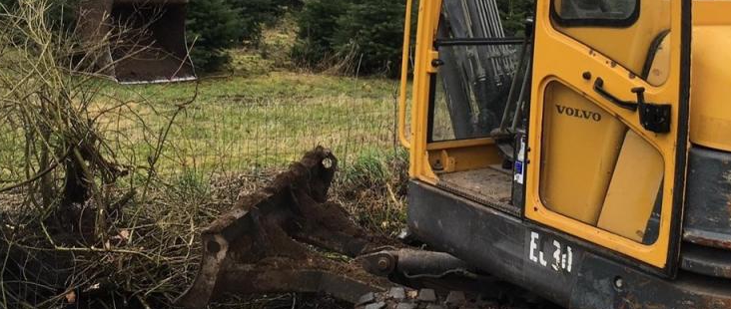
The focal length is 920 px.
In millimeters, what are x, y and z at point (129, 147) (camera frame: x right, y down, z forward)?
(-1428, -47, 5657)

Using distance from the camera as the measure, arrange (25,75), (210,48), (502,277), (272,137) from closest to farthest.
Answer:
1. (502,277)
2. (25,75)
3. (272,137)
4. (210,48)

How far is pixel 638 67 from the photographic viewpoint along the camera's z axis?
280 cm

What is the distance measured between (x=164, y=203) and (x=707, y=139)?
338 centimetres

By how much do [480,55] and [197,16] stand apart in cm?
985

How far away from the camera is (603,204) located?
3010 mm

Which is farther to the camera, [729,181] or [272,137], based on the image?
[272,137]

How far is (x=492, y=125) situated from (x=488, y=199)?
1.95 ft

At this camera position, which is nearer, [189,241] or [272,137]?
[189,241]

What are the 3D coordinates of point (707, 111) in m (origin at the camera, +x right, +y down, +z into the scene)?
(1.00, -0.13, 2.64)

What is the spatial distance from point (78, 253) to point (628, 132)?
3.06 meters

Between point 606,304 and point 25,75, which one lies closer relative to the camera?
point 606,304

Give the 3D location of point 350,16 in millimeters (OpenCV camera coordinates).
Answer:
(-240, -2164, 14368)

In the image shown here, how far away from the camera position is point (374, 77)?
14.4 meters

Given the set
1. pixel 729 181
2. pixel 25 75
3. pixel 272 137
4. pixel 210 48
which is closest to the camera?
pixel 729 181

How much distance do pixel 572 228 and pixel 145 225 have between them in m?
2.62

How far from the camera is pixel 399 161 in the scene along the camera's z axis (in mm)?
7057

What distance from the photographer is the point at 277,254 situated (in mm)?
4337

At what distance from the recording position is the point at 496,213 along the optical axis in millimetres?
3389

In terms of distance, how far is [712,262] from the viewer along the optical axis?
2.67 meters

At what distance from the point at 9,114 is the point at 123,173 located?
64cm

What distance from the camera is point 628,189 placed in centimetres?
290

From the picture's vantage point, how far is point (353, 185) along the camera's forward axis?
6787mm
